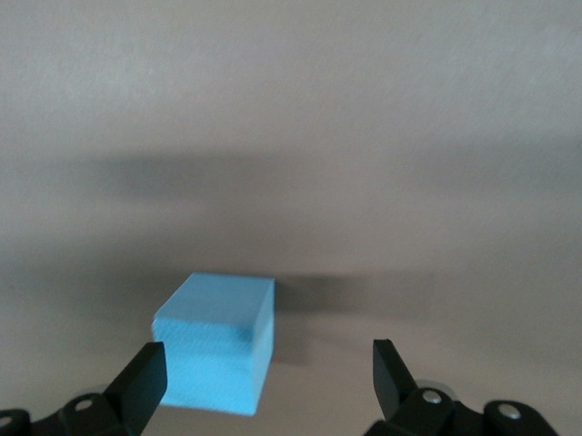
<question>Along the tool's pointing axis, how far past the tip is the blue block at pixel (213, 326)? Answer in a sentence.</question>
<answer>Counting only the direction the gripper points, the blue block at pixel (213, 326) is ahead of the jaw tips by 2.5 centimetres.</answer>
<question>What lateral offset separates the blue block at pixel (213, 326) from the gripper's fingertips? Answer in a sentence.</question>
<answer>The TCP must translate sideways to align with the blue block at pixel (213, 326), by 3.2 centimetres left.</answer>
